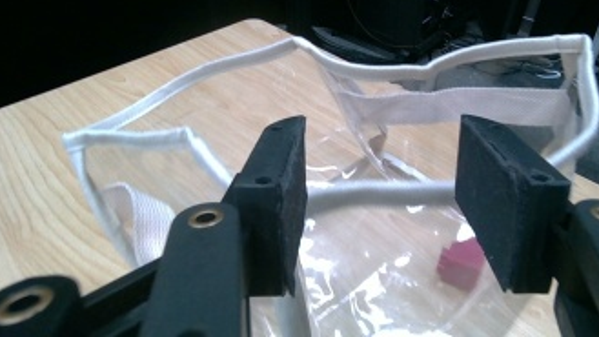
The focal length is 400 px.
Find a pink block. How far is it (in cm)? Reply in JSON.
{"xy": [461, 263], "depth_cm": 29.7}
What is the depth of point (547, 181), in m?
0.07
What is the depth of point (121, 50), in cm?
129.9
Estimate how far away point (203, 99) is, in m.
0.48
